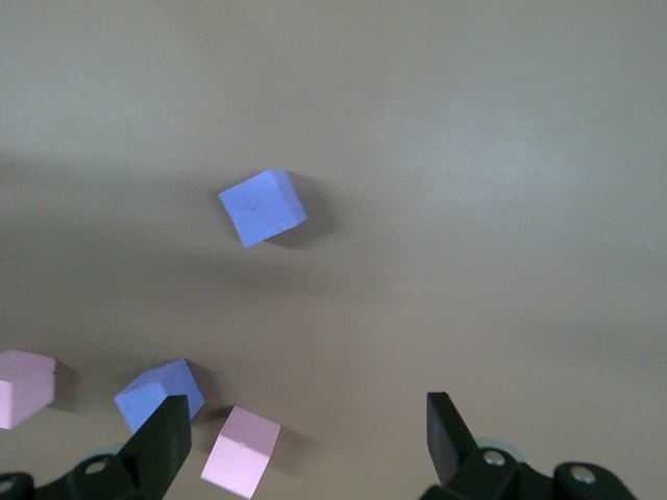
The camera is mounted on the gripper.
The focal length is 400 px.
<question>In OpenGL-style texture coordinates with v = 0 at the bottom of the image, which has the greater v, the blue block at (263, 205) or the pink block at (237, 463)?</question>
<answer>The blue block</answer>
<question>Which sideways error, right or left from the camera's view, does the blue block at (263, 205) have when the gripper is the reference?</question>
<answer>Left</answer>
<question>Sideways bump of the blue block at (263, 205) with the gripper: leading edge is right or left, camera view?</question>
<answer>Left</answer>
